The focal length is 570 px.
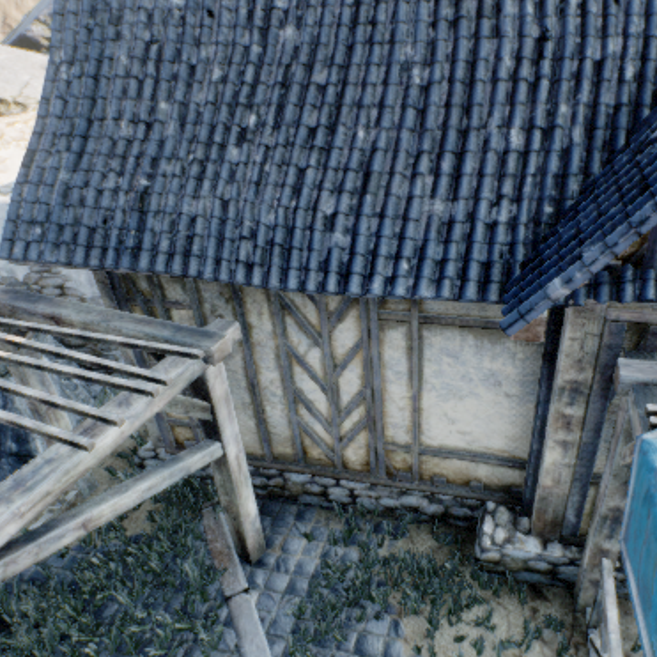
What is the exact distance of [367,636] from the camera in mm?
5761

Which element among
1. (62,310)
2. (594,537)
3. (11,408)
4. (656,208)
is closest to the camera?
(656,208)

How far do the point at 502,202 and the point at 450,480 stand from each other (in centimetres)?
343

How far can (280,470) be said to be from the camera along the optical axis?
7.43m

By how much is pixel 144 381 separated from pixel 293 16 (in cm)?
388

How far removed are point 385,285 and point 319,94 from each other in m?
2.14

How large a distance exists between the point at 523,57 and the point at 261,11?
8.86 feet

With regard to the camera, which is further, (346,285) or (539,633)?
(539,633)

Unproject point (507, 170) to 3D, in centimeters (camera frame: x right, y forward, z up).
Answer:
(162, 502, 140)

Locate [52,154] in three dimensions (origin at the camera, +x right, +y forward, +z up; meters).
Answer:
(-2.89, 6.41, 1.83)

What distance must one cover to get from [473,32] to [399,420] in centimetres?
401

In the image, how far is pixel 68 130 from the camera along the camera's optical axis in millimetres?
6402

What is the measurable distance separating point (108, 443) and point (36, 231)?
2.93 meters

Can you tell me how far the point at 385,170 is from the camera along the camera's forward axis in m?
5.41

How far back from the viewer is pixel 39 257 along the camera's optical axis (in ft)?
20.3

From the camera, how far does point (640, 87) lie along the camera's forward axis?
4.83 meters

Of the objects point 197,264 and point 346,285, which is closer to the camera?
point 346,285

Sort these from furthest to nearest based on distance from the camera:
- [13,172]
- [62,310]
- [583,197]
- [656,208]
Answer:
[13,172]
[62,310]
[583,197]
[656,208]

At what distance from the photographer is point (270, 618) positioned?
6.07m

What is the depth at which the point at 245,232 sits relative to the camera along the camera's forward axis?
5.55 metres

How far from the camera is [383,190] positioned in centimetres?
536

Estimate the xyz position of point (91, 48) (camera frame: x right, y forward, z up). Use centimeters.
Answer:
(-252, 653, 300)

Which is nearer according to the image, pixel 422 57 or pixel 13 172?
pixel 422 57
